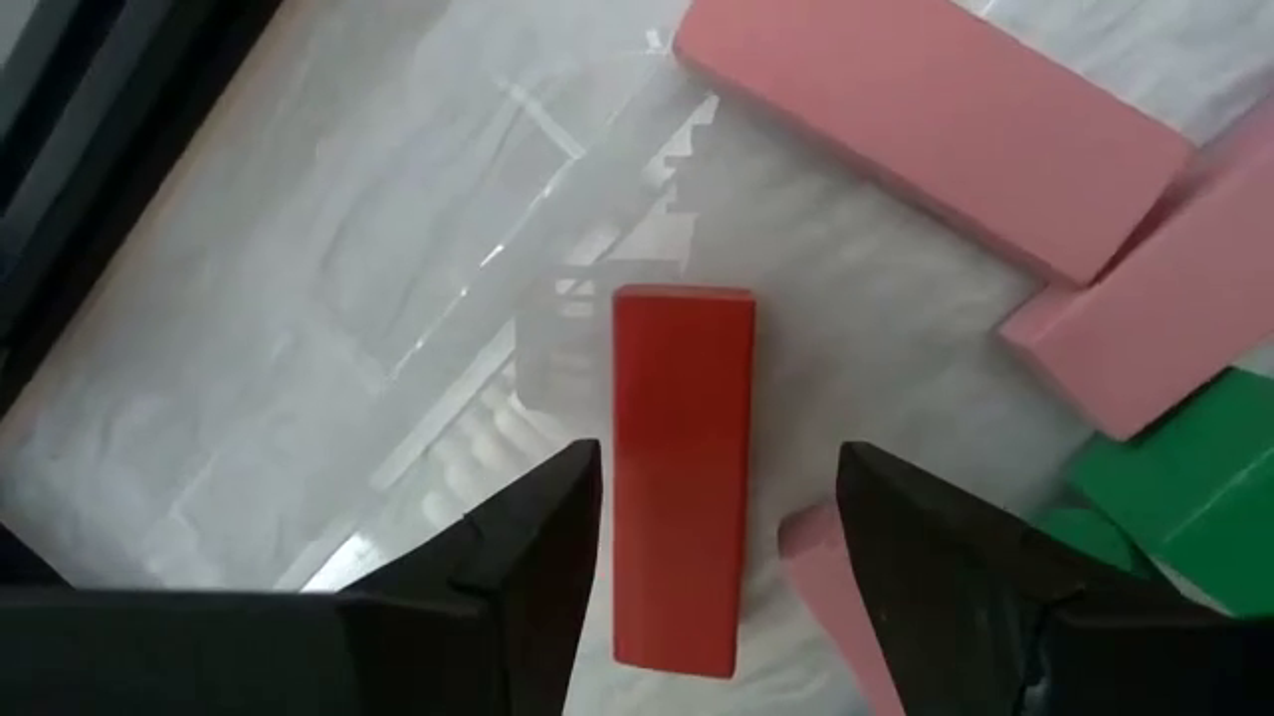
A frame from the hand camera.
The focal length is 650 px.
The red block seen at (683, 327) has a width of 0.024 metres.
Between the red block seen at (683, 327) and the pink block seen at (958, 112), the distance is 0.053 metres.
